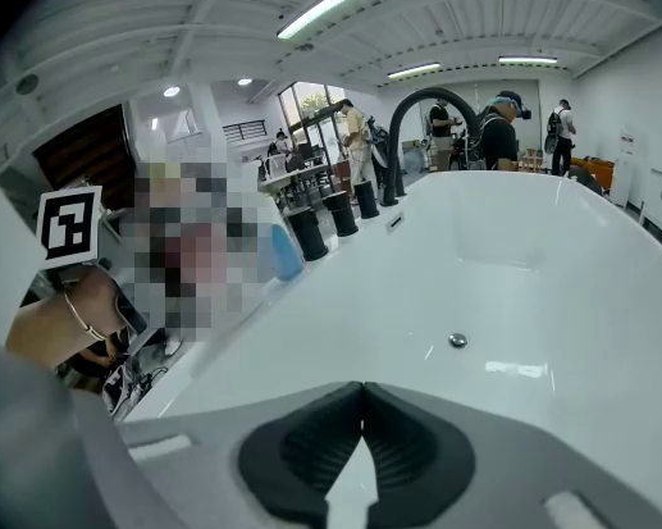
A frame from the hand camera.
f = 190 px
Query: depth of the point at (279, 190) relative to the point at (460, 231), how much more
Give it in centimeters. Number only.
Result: 203.3
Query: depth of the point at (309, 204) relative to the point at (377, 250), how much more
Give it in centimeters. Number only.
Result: 281.9
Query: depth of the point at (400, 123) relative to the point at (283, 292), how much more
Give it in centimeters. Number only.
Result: 10.7
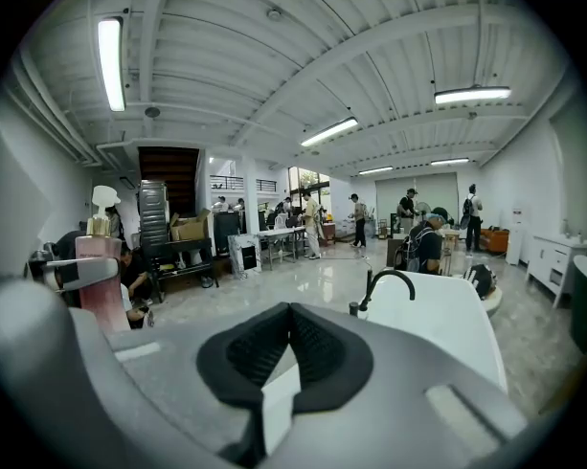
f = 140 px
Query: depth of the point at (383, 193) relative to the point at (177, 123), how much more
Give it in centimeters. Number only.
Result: 352.2
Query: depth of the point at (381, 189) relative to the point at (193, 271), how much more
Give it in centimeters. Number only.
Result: 315.8
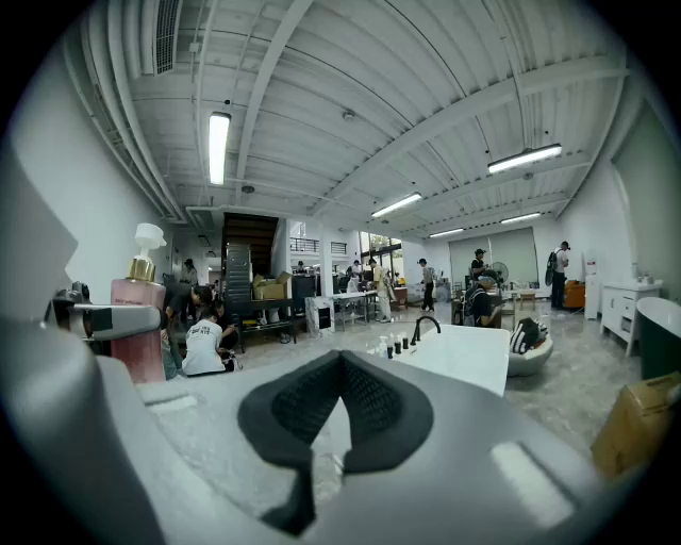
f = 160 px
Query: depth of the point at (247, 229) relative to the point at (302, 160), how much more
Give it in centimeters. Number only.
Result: 159.7
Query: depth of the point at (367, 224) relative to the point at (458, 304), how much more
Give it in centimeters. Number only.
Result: 311.5
